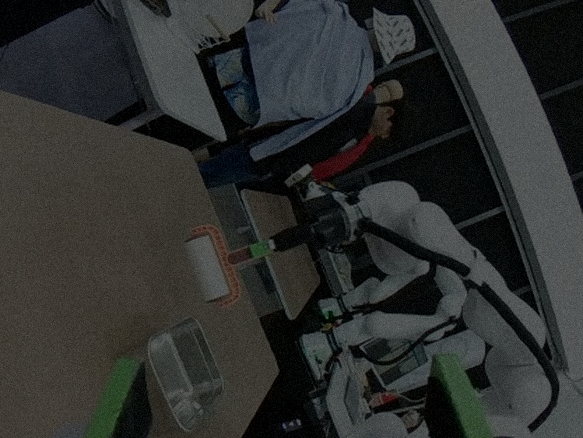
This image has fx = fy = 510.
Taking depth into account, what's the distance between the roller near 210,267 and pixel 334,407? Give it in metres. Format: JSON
{"result_m": 1.58}
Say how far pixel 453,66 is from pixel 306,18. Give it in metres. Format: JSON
{"result_m": 2.60}
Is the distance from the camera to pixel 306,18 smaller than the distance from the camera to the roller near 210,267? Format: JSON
{"result": false}
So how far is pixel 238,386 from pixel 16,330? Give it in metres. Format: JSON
{"result_m": 0.54}
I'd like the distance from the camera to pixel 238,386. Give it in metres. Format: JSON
{"result_m": 0.91}
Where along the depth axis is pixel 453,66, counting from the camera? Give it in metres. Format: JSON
{"result_m": 4.07}
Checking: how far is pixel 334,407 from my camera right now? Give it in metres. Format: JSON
{"result_m": 2.13}
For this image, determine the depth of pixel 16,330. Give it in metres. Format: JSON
{"result_m": 0.43}
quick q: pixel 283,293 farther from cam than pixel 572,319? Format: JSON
{"result": false}
